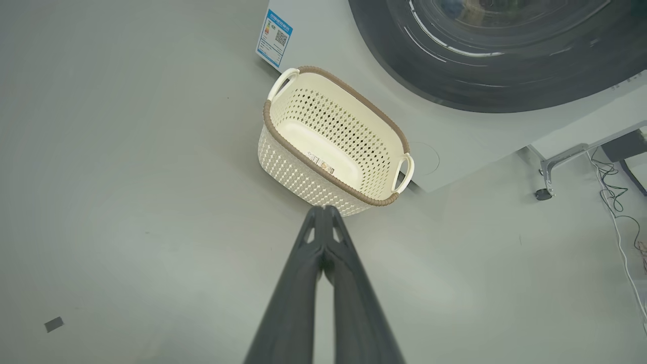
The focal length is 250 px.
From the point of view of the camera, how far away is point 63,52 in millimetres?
422

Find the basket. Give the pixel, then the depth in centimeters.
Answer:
[354,96], 51.0 centimeters

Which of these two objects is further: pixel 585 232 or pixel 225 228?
pixel 585 232

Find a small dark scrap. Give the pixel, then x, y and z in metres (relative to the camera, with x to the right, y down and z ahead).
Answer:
(54, 324), at (-0.328, 0.183, 0.278)

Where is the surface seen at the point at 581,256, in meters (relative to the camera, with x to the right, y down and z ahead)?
(1.108, 0.348, 1.001)

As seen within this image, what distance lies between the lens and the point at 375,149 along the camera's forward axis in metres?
0.562

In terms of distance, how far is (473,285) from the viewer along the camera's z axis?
0.625 meters

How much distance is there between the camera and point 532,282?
0.752 metres

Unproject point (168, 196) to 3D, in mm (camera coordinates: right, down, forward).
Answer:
(-253, 35, 400)

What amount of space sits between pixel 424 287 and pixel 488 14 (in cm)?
53.8

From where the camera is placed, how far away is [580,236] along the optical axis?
1076 millimetres

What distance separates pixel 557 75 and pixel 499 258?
583 mm

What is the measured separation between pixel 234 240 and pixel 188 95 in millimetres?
313

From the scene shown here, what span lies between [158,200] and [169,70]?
0.287 meters

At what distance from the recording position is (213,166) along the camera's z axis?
1.497 feet

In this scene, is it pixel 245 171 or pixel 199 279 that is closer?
pixel 199 279

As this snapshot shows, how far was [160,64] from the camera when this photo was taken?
1.644 ft

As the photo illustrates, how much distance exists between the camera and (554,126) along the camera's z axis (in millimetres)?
413

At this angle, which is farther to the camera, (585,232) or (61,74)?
(585,232)
